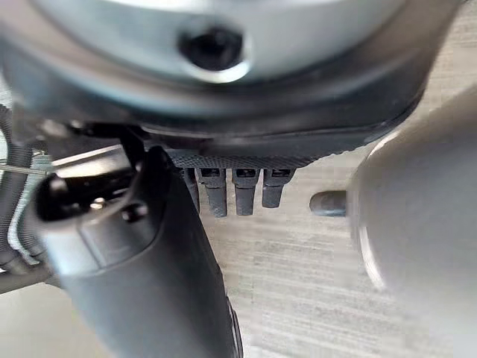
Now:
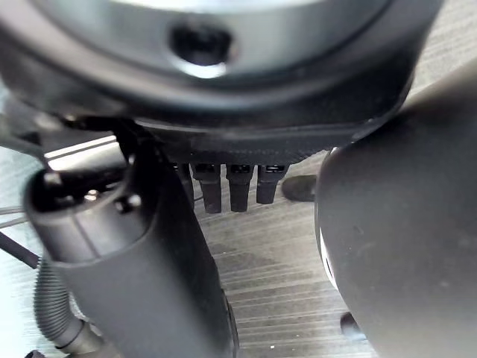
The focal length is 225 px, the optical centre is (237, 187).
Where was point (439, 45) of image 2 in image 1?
hidden
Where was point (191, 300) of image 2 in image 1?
on the gripper
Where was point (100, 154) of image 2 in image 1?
moved
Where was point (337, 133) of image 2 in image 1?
on the gripper
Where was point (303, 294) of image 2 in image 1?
hidden
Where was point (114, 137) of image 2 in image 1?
moved
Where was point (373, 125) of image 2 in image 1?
on the gripper
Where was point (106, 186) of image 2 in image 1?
on the gripper
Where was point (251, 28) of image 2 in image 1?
moved
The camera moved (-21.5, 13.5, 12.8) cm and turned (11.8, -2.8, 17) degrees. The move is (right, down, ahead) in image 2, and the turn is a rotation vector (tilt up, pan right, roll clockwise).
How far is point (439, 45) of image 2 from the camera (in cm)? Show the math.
Same point in image 1: hidden, so can't triangulate
Depth by eye ≈ 50.9 cm
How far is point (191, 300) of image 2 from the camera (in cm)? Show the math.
Same point in image 1: it moves with the camera, so can't triangulate
Depth by eye ≈ 7.0 cm
